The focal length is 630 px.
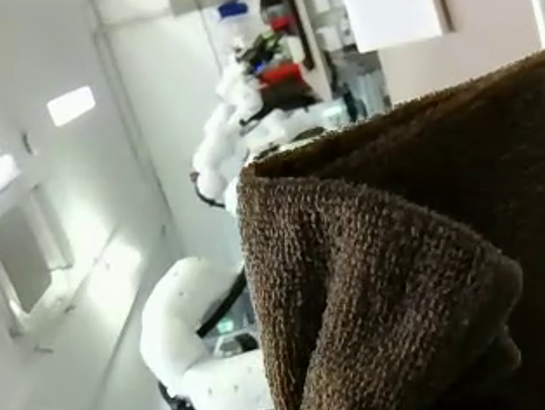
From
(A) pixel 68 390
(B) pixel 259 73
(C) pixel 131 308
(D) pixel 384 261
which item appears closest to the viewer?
(D) pixel 384 261

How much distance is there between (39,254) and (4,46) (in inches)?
54.73

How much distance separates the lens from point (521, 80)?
0.391 ft

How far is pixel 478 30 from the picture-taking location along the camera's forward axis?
57.3cm

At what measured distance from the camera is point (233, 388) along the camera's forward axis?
1.069 m

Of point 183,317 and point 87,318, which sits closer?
point 183,317

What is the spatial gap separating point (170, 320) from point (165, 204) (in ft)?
17.120

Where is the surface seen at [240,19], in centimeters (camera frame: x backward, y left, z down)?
(-594.8, 27.9, -178.6)

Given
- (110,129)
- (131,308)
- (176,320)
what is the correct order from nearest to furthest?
(176,320), (131,308), (110,129)

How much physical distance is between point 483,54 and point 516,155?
0.508 meters

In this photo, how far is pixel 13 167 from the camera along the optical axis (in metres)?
3.309

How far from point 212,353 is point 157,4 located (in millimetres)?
5387

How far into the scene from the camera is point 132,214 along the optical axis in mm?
5185

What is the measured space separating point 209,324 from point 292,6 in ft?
4.989

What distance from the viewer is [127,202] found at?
16.926ft

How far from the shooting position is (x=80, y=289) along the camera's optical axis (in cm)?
371.6

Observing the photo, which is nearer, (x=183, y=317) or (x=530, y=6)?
(x=530, y=6)

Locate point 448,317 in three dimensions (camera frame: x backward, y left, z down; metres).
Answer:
(-0.104, -0.030, 0.018)

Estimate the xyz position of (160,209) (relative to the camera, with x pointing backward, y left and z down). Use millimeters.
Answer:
(-6137, 1088, 34)

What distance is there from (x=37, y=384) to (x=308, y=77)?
1.914 meters

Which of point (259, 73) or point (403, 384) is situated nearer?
point (403, 384)

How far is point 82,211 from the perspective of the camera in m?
4.121

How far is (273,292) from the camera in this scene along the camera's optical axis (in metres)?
0.119
